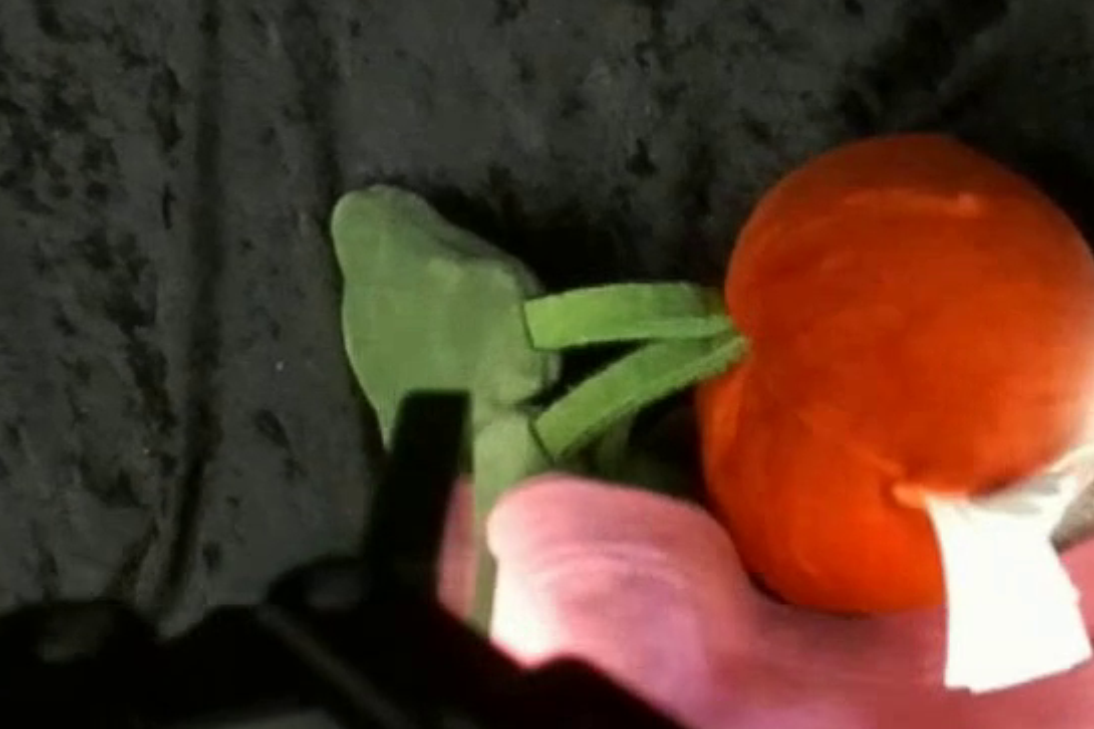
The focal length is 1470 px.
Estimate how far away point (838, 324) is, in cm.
22.8
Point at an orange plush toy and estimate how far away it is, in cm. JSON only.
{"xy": [922, 378], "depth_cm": 22.0}
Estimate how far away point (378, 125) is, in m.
0.327
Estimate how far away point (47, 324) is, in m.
0.387
